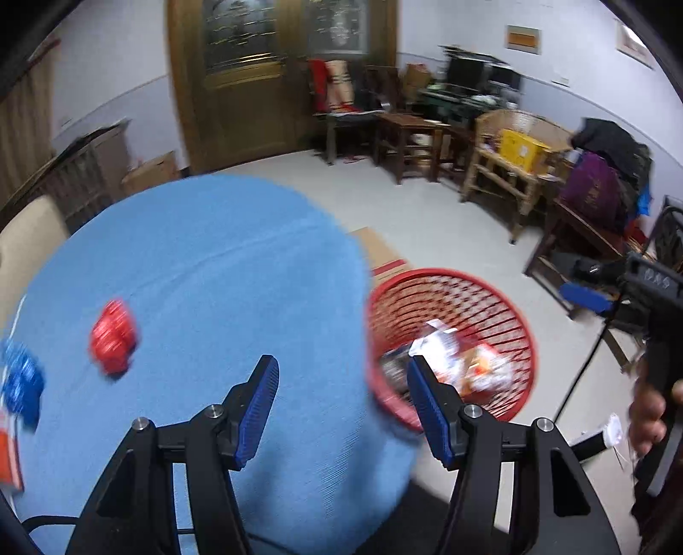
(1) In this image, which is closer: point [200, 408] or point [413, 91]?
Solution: point [200, 408]
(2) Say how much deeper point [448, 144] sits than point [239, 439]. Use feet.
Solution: around 5.7 feet
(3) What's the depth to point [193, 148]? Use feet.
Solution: around 6.3 feet
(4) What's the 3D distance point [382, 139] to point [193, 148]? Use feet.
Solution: around 5.7 feet
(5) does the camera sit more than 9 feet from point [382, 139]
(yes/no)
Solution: no
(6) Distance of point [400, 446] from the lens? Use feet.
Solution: around 0.8 feet
